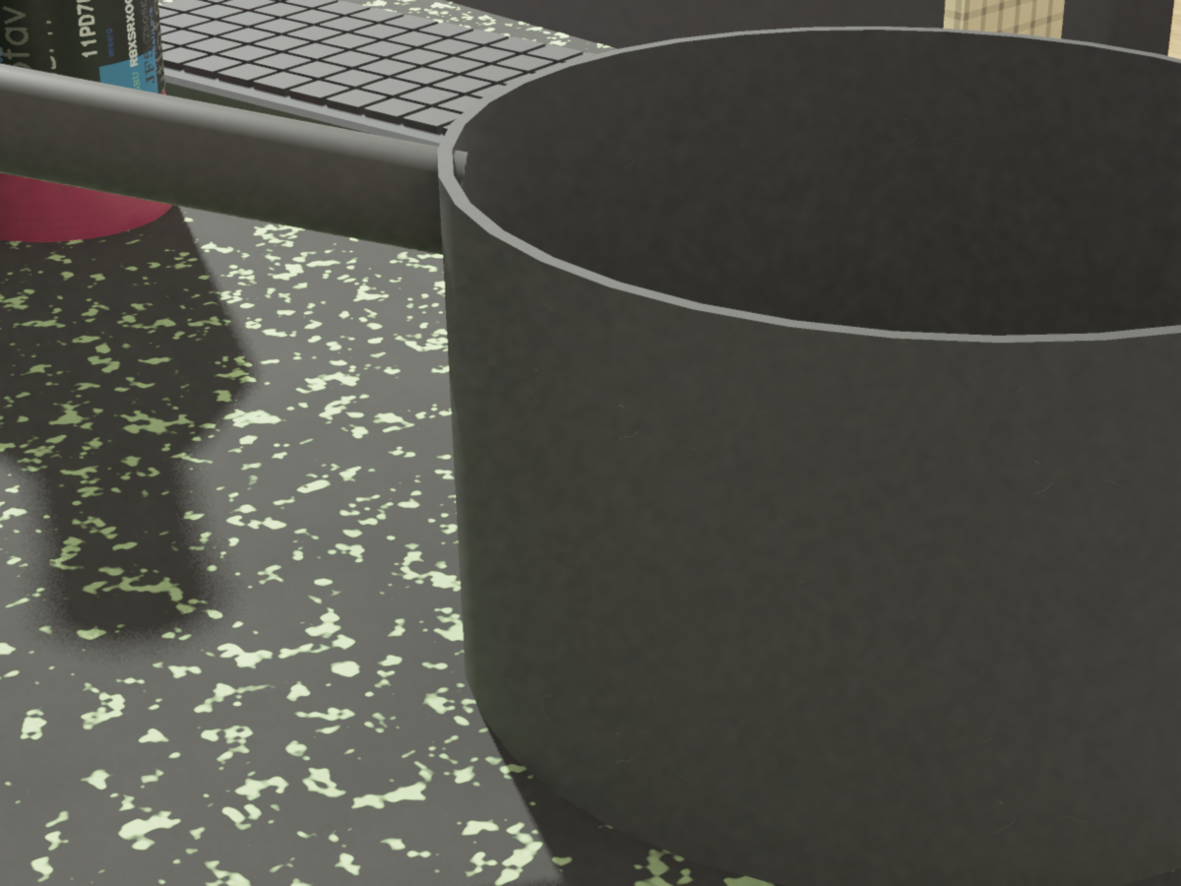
Along the camera's viewing axis, the spot at pixel 294,692 is 484 millimetres out.
The camera sees the spot at pixel 904,756 at a depth of 404 millimetres.
The camera is separated from the spot at pixel 773,713 by 406 millimetres.
Of the two, the spot at pixel 479,89 and the spot at pixel 634,585, the one nearest the camera is the spot at pixel 634,585.
